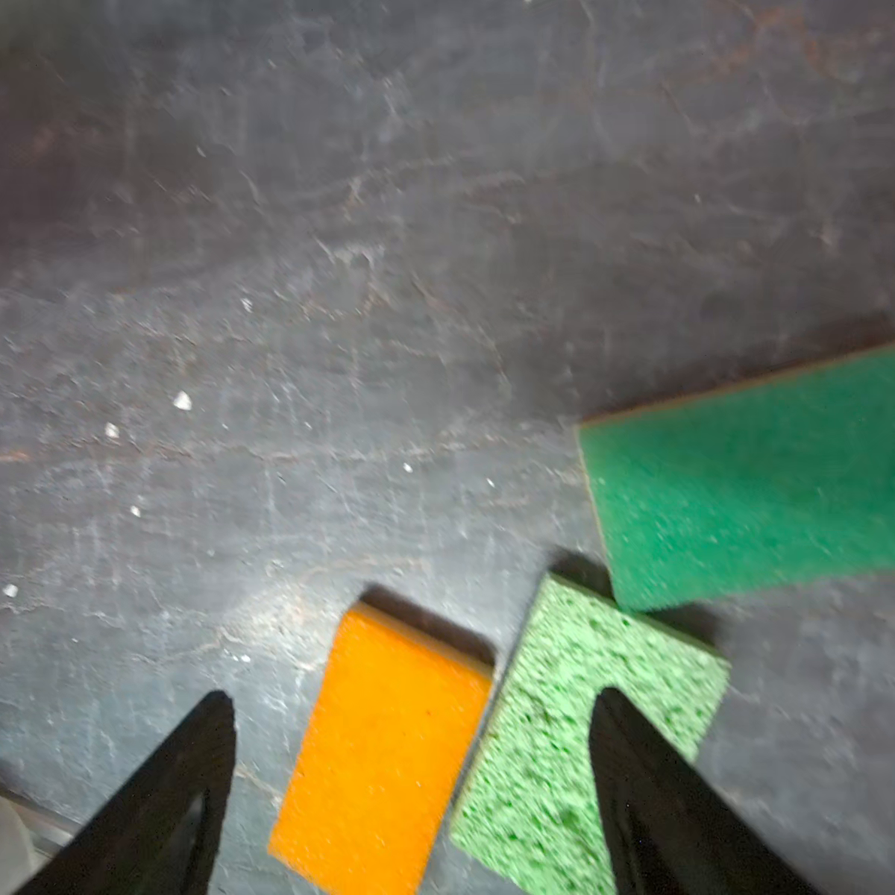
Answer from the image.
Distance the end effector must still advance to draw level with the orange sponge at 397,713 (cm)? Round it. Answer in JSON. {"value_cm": 8}
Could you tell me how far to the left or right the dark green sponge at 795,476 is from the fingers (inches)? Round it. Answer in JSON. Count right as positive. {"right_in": 5}
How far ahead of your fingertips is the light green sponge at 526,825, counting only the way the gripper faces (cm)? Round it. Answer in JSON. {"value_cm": 6}
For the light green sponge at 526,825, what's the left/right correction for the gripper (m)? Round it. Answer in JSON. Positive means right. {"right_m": 0.05}
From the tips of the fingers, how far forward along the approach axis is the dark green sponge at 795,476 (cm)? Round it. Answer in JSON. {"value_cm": 9}
